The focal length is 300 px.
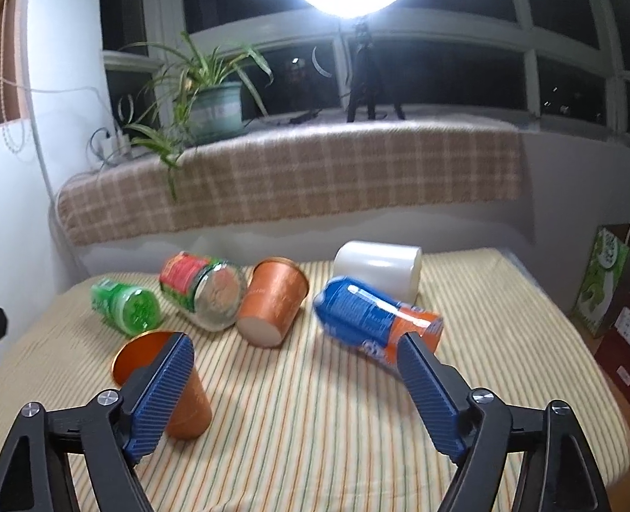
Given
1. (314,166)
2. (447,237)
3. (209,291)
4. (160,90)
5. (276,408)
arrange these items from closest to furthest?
(276,408), (209,291), (314,166), (447,237), (160,90)

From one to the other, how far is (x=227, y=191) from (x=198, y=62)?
1.016 ft

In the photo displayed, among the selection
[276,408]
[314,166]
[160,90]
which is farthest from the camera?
[160,90]

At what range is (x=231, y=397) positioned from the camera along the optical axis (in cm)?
25.5

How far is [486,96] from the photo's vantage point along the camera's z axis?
39.65 inches

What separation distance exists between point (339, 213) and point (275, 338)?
246mm

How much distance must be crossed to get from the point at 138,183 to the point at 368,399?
1.600ft

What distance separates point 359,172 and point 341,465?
0.382 metres

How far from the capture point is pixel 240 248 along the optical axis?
0.512 meters

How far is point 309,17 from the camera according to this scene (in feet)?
2.851

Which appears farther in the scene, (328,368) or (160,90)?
(160,90)

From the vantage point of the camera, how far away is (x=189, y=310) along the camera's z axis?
305mm

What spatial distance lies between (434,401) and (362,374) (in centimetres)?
20.0

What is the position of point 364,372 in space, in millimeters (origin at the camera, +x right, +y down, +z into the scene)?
(48, 111, 270)

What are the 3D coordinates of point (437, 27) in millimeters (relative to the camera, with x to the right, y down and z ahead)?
(509, -904, 873)

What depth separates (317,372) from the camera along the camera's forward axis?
27.7 centimetres

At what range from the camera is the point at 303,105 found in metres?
1.082

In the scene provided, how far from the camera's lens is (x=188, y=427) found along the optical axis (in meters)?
0.204

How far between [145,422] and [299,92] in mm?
1205

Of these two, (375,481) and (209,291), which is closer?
(375,481)

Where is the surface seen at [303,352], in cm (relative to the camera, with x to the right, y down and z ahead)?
(-1.1, 10.0, 30.3)

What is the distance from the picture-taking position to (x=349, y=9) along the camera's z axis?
39.9 cm

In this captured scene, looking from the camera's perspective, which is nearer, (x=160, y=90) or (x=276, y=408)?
(x=276, y=408)
